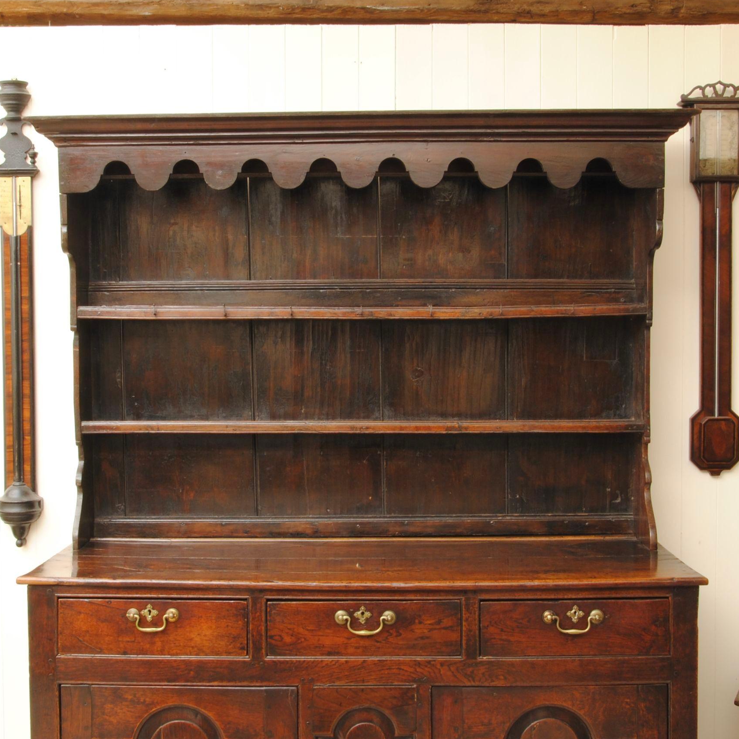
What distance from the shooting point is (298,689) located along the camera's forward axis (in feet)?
6.62

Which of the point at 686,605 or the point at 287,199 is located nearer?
the point at 686,605

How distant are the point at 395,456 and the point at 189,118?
1.19m

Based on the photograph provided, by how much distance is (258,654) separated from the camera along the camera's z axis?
2022 millimetres

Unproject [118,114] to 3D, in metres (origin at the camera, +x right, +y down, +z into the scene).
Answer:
(-0.73, -0.74, 2.25)

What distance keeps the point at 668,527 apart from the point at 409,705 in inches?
43.2

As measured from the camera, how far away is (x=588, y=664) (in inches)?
79.2

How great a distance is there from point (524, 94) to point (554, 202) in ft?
1.26

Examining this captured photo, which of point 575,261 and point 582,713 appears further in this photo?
point 575,261

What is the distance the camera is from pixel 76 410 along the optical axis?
91.8 inches

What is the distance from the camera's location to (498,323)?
2485 mm

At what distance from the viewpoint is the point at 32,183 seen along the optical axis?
8.42ft

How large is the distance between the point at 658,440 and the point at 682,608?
0.67 meters

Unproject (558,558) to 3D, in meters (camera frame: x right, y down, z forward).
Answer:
(0.55, 0.55, 2.22)

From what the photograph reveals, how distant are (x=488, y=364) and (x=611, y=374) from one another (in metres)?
0.40

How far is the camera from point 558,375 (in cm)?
248

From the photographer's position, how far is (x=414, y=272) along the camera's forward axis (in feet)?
8.16

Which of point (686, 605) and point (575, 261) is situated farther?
point (575, 261)

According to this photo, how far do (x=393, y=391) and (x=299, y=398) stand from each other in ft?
1.00

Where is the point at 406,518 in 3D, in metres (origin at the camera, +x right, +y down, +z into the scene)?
(0.12, 0.48, 2.49)

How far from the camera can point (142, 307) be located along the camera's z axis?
2.36 meters
